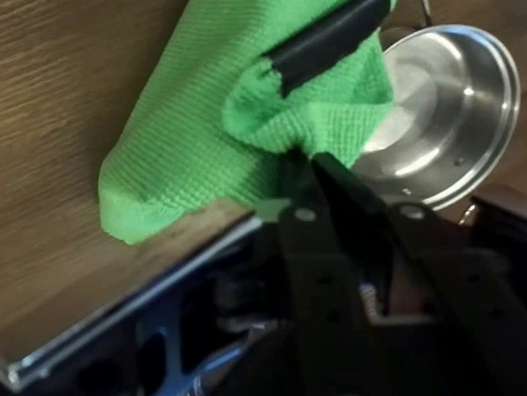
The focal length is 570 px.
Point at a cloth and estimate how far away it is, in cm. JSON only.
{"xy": [208, 103], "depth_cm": 17.3}
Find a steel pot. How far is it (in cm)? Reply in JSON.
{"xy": [453, 112], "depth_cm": 30.0}
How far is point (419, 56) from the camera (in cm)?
28.7
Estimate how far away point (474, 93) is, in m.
0.295
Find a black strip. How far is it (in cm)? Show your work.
Pixel: (329, 37)
Opposite edges: (320, 17), (345, 57)
Span in the image = √((345 - 320)² + (57 - 17)²) = 47 px
Physical span ≈ 1.4 cm
Distance from the camera = focal length · physical span / span in the image = 570 · 1.4 / 47 = 17.0 cm
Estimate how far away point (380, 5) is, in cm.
17.3
